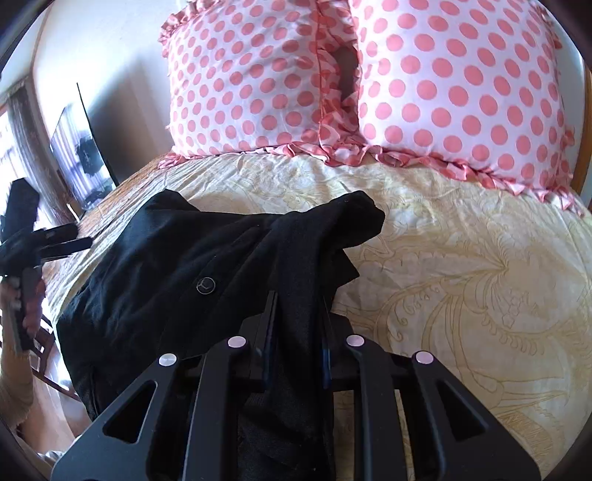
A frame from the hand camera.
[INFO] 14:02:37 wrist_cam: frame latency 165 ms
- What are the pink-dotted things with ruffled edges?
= They are pillows.
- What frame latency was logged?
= The logged frame latency was 165 ms.
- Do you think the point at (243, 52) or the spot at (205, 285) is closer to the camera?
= spot at (205, 285)
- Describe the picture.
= A black gripper reaches toward a black piece of clothing on a bed with a pale yellow patterned cover and polka-dot pillows, while a hand holds another gripper at the left.
